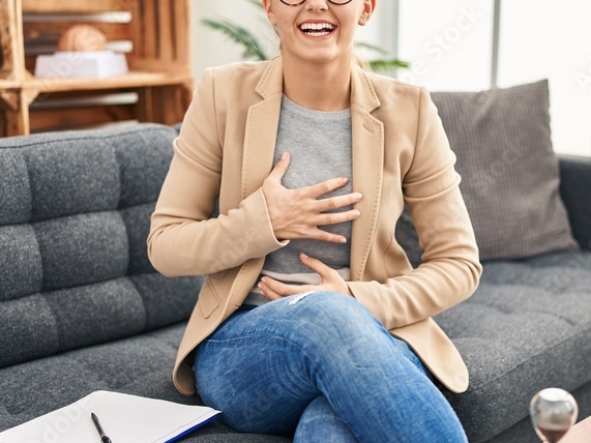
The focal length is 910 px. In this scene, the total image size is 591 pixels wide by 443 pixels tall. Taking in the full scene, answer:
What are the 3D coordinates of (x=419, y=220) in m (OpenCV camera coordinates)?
(0.23, 0.00, 1.70)

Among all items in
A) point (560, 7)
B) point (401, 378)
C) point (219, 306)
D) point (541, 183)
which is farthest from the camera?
point (560, 7)

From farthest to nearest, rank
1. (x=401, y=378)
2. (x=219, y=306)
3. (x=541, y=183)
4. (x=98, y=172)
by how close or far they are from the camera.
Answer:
(x=541, y=183)
(x=98, y=172)
(x=219, y=306)
(x=401, y=378)

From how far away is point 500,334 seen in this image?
186 cm

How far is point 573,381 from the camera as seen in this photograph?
191 centimetres

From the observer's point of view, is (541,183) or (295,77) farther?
(541,183)

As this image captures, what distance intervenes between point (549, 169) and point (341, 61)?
1.08m

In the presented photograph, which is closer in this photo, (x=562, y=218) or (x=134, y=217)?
(x=134, y=217)

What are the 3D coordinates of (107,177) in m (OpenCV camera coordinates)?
(-0.40, -0.09, 1.96)

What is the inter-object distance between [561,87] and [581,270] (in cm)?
103

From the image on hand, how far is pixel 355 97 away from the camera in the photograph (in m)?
1.66

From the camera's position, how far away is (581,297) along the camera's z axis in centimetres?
209

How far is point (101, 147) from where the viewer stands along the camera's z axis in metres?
1.98

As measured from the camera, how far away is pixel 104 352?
1.86 m

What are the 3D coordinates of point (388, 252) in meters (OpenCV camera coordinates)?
(0.17, 0.06, 1.68)

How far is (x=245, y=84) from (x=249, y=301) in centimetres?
40

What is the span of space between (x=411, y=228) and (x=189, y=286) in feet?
1.97

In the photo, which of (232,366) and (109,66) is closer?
(232,366)

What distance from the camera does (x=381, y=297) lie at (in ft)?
5.05

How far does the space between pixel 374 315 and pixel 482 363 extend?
12.5 inches

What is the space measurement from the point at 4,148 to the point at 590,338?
1287mm

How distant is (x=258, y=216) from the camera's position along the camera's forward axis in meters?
1.52

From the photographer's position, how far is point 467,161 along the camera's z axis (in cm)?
243
